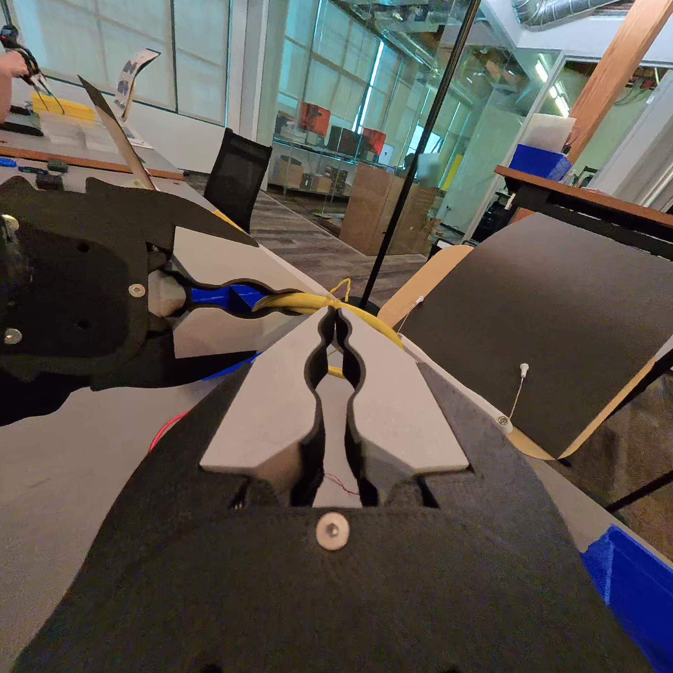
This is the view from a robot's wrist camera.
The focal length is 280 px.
Question: How far away from the viewer does the blue bin near column 633, row 590 sit in centimeters? No need to be exact.
Answer: 37 cm

Question: camera-to-surface at column 211, row 84 minus camera-to-surface at column 197, row 490 in centimeters? No need to be exact.
Answer: 412 cm

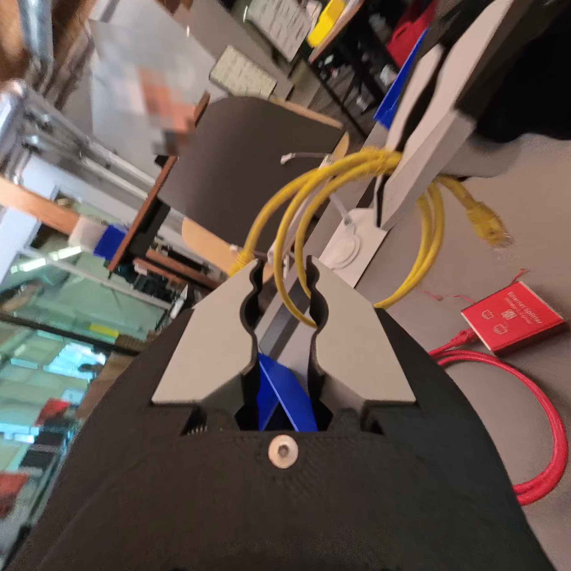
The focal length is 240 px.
Question: How far away from the viewer does the surface at column 129, row 291 sit in centimeters? No need to be exact.
Answer: 369 cm

Question: camera-to-red flat box near column 513, row 318 minus camera-to-surface at column 208, row 302 in centimeters? No need to be exact.
Answer: 15 cm

